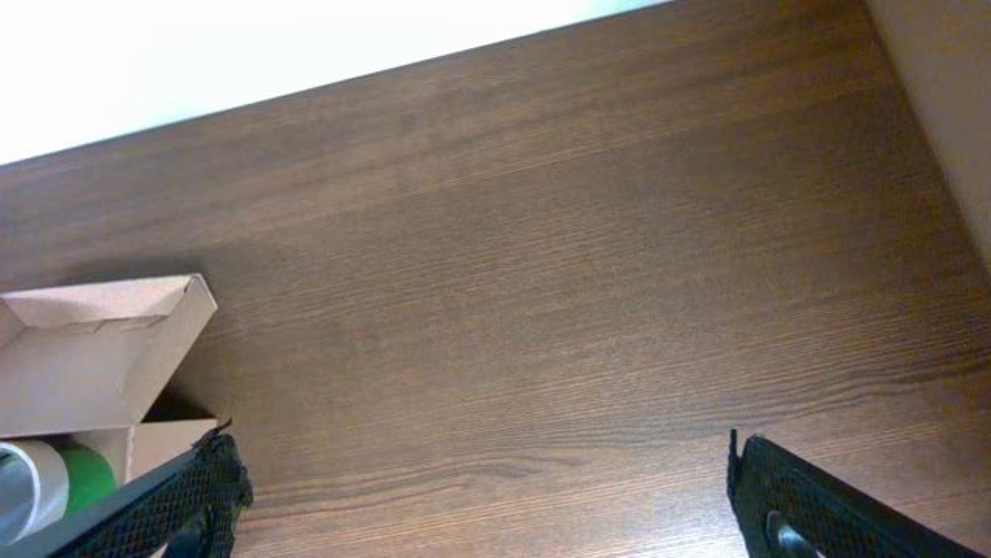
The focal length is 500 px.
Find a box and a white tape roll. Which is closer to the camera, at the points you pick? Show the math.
Box: pixel (98, 338), depth ≈ 46.1 cm
White tape roll: pixel (33, 465), depth ≈ 39.0 cm
Comparison: 39.0 < 46.1
Closer: white tape roll
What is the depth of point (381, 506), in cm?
43.3
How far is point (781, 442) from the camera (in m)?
0.417
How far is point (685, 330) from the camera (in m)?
0.444
